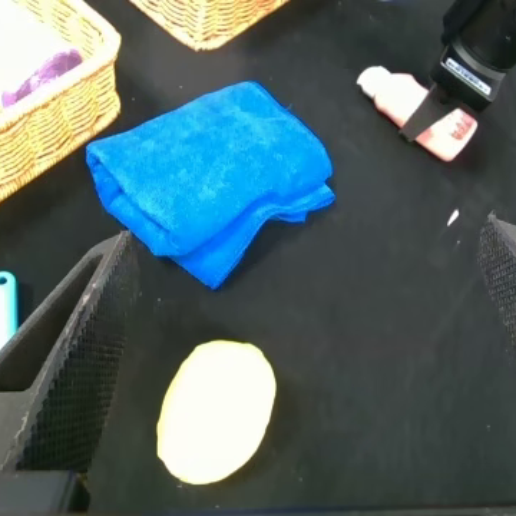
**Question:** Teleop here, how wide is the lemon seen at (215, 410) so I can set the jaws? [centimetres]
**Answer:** roughly 5.9 centimetres

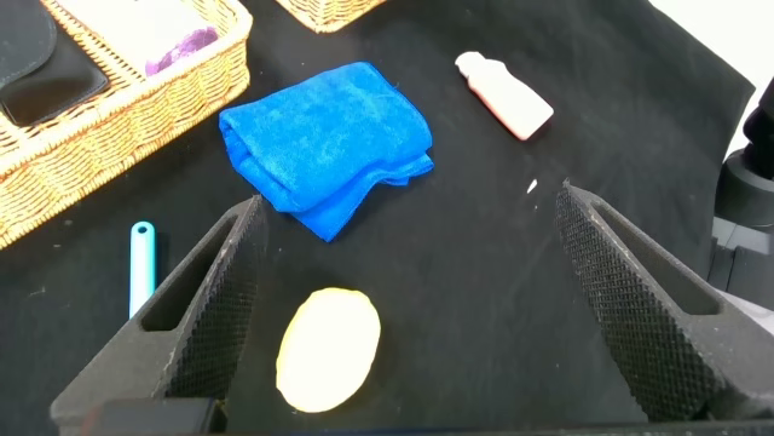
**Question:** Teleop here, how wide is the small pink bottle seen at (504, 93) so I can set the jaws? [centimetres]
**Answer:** roughly 4.6 centimetres

